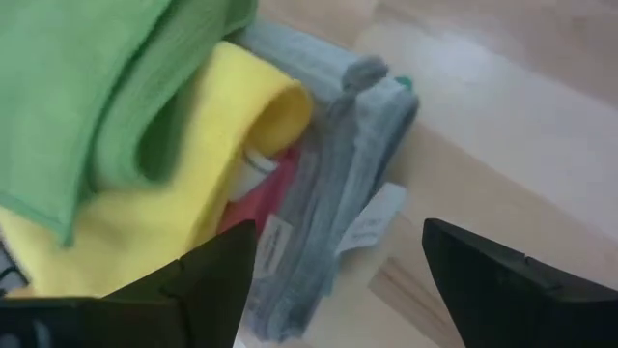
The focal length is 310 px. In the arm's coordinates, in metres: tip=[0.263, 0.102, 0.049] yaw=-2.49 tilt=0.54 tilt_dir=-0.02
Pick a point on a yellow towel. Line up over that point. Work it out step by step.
Yellow towel: pixel (140, 227)
Going straight down, the gripper lands at: (355, 220)
Offset right in the picture ~ -0.065 m
Offset up in the picture ~ -0.001 m
Picture right, in the arm's axes = (cos(yaw), sin(yaw)) = (cos(-2.49), sin(-2.49)) = (-0.795, -0.606)
Picture up, in the arm's axes = (-sin(yaw), cos(yaw)) = (0.606, -0.795)
Move = offset right * picture right + offset up * picture up = -0.065 * (-0.795, -0.606) + (-0.001) * (0.606, -0.795) = (0.051, 0.040) m
Target = tip + move = (0.263, 0.102) + (0.051, 0.040) = (0.314, 0.142) m
Distance to move = sqrt(0.051**2 + 0.040**2) = 0.065 m
Lined up before moving (within 0.02 m)? 0.065 >= 0.02, so no
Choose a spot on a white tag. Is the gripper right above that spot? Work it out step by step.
White tag: pixel (365, 231)
Going straight down, the gripper lands at: (355, 220)
Offset right in the picture ~ -0.004 m
Offset up in the picture ~ -0.010 m
Picture right, in the arm's axes = (cos(yaw), sin(yaw)) = (cos(-2.49), sin(-2.49)) = (-0.795, -0.606)
Picture up, in the arm's axes = (-sin(yaw), cos(yaw)) = (0.606, -0.795)
Move = offset right * picture right + offset up * picture up = -0.004 * (-0.795, -0.606) + (-0.010) * (0.606, -0.795) = (-0.003, 0.010) m
Target = tip + move = (0.263, 0.102) + (-0.003, 0.010) = (0.260, 0.112) m
Distance to move = sqrt((-0.003)**2 + 0.010**2) = 0.010 m
Lined up (within 0.02 m)? 0.010 < 0.02, so yes
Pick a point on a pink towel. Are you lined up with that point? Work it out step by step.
Pink towel: pixel (258, 204)
Going straight down, the gripper lands at: (355, 220)
Offset right in the picture ~ -0.030 m
Offset up in the picture ~ 0.007 m
Picture right, in the arm's axes = (cos(yaw), sin(yaw)) = (cos(-2.49), sin(-2.49)) = (-0.795, -0.606)
Picture up, in the arm's axes = (-sin(yaw), cos(yaw)) = (0.606, -0.795)
Move = offset right * picture right + offset up * picture up = -0.030 * (-0.795, -0.606) + 0.007 * (0.606, -0.795) = (0.028, 0.013) m
Target = tip + move = (0.263, 0.102) + (0.028, 0.013) = (0.291, 0.115) m
Distance to move = sqrt(0.028**2 + 0.013**2) = 0.031 m
Lined up (within 0.02 m)? 0.031 >= 0.02, so no
